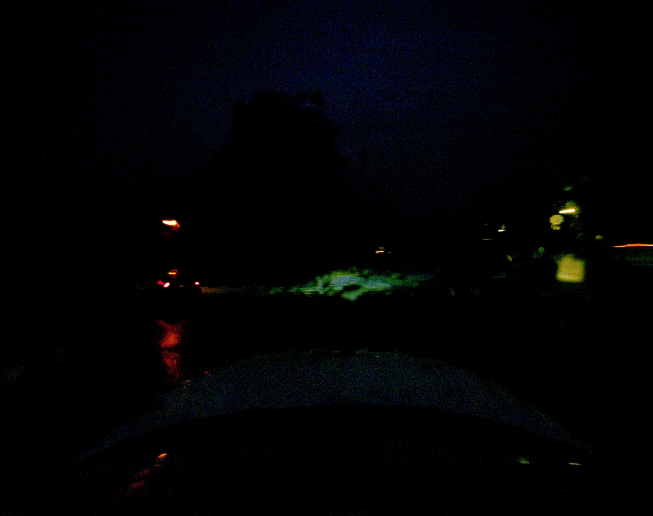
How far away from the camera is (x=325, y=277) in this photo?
16264mm

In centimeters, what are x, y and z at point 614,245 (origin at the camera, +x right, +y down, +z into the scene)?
(1990, -74, 1714)

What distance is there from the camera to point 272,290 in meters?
14.0

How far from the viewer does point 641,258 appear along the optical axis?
54.0 ft

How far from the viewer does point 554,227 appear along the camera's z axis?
4876 cm

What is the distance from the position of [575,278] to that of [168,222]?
29.0 meters

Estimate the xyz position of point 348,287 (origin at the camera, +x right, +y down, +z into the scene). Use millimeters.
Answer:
(861, 1523, 12264)

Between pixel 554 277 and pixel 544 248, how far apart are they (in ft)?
153

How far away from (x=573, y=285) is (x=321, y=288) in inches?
403

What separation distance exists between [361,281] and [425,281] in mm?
3448

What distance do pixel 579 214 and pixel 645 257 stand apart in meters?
30.0

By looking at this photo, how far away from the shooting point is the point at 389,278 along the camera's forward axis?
14.2 metres

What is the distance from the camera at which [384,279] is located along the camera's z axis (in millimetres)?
14094

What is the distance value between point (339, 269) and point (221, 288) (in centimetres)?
892

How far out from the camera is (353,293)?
472 inches

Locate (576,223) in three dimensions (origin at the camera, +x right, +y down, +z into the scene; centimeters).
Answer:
(3950, -524, 3937)

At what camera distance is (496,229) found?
34.2 meters

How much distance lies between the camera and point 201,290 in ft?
35.5
